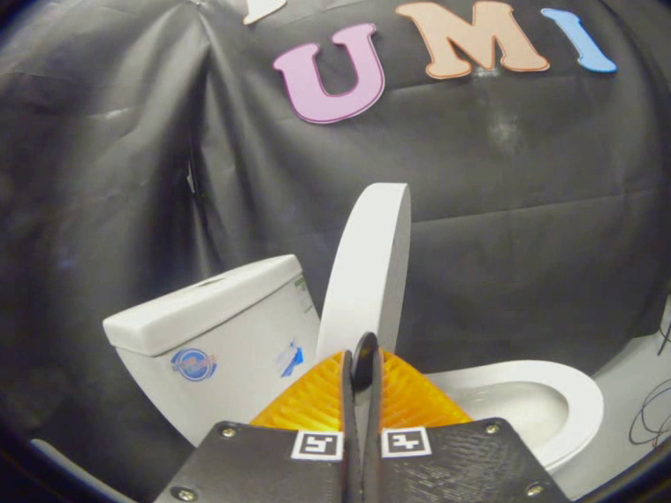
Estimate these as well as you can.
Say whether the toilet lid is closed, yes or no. No, the lid is raised.
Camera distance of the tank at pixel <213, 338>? About 26.8 cm.
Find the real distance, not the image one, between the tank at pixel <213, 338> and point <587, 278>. Around 77.5 cm, point to point.
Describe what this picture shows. A gripper with orange fingers is in front of a white toilet with its lid raised, against a black sheet with colourful letters on it.
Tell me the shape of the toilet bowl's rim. The rim is a rounded oval.
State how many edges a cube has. A cube has twelve edges.
